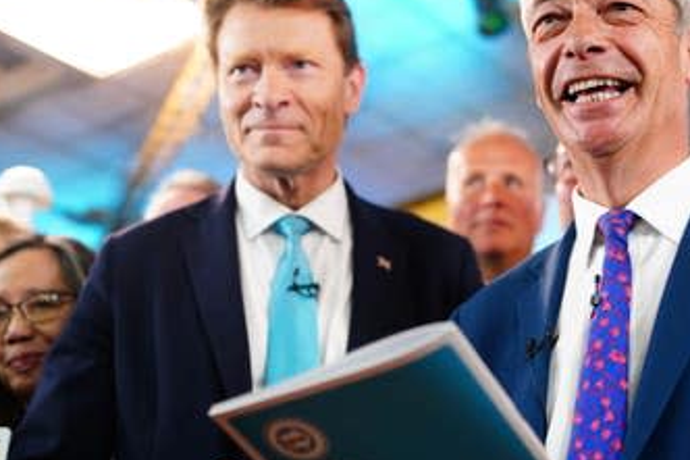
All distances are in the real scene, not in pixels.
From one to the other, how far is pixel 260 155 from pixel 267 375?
1.59 ft

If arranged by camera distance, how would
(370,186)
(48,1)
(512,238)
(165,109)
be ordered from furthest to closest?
(370,186), (165,109), (48,1), (512,238)

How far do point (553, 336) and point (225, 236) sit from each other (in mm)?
795

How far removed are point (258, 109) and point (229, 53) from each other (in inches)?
6.5

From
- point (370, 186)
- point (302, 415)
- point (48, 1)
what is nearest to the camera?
point (302, 415)

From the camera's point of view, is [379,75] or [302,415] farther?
[379,75]

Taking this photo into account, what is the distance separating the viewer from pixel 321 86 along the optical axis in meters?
2.34

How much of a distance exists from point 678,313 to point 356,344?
79 centimetres

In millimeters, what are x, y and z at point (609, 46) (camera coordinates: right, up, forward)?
(463, 320, 1824)

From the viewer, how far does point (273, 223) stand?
227 centimetres

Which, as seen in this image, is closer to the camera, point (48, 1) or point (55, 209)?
point (48, 1)

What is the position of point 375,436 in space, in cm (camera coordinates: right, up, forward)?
(3, -20, 101)

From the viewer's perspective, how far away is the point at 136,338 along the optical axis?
6.84ft

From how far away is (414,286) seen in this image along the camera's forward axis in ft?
7.53

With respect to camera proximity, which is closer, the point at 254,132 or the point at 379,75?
the point at 254,132

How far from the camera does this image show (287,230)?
2252 mm

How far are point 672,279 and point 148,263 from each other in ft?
3.57

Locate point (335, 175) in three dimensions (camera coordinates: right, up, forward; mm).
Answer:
(-21, 123, 2431)

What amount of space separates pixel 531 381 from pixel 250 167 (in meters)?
0.88

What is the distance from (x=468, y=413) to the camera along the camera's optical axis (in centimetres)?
96

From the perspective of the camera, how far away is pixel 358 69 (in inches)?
100

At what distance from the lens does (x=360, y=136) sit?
353 inches

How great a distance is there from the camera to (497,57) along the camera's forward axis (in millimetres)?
7680
